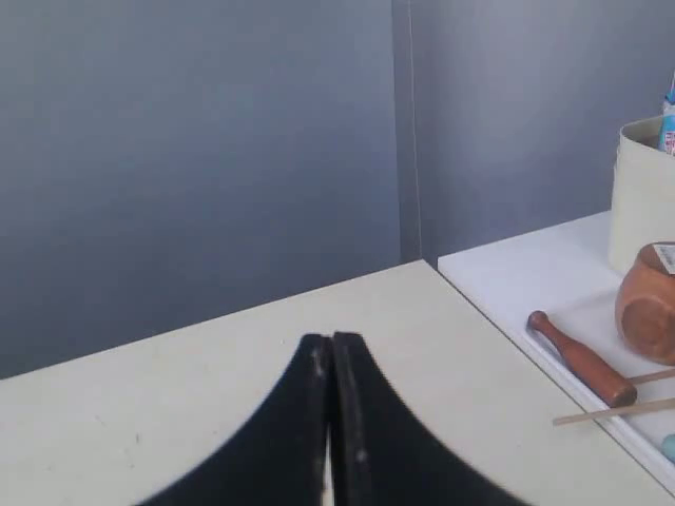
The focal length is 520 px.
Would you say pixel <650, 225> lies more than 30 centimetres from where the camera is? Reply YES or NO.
YES.

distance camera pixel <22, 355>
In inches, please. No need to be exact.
36

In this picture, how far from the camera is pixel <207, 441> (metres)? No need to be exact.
0.56

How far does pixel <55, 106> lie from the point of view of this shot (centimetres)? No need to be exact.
79

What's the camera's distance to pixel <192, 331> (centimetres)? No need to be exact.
73

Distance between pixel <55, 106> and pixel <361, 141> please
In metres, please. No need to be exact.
0.52

